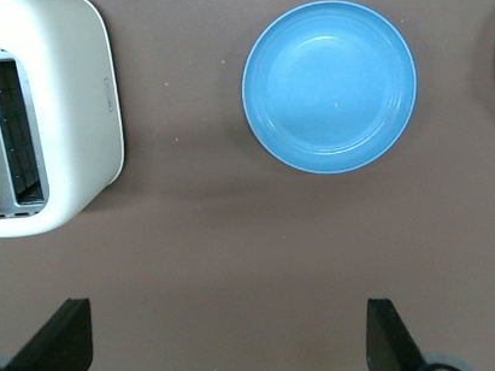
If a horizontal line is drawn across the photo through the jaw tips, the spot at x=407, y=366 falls below it.
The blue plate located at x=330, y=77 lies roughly 41.2 cm from the fingertips.
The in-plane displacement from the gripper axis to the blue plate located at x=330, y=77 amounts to 9.1 cm right and 9.1 cm up.
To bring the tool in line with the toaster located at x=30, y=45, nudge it left.
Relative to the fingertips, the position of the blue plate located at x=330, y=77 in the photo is higher.
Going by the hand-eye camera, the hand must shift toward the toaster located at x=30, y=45 up.
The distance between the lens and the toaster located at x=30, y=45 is 38.7 cm.
